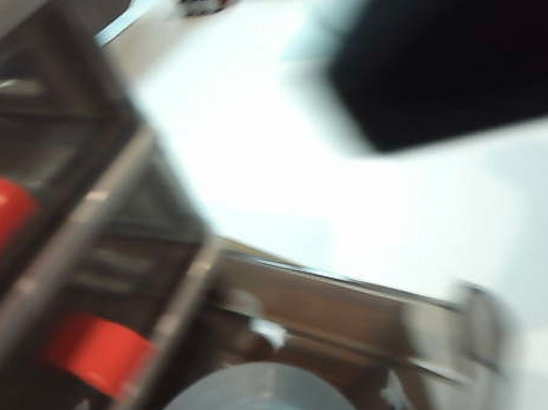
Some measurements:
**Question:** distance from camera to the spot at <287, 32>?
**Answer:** 0.599 metres

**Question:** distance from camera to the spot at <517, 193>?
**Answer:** 0.351 metres

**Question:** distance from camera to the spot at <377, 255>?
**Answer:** 0.348 metres

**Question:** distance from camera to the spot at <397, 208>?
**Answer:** 0.371 metres

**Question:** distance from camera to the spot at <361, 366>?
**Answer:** 0.209 metres

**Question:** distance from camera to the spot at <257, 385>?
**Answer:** 0.111 metres

